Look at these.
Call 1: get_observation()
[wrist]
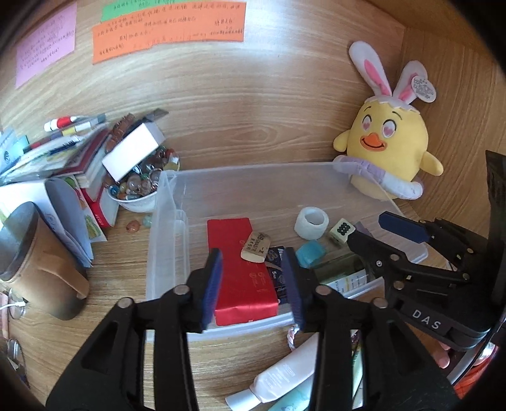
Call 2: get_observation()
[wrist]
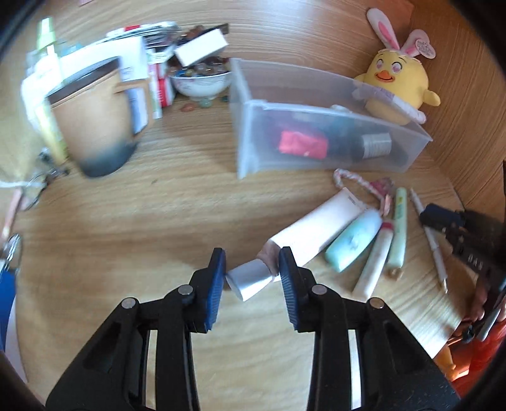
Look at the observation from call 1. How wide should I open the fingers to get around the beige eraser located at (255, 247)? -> 2.5 centimetres
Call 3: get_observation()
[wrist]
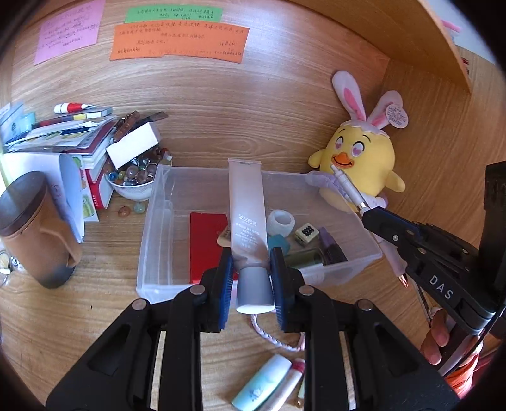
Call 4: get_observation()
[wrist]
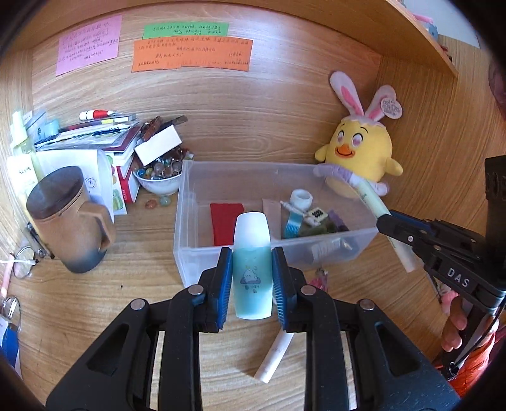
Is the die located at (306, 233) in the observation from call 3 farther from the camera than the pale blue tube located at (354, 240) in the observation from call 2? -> yes
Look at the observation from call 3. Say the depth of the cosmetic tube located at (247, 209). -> 14.0 centimetres
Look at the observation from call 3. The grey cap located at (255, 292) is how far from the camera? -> 9.7 centimetres
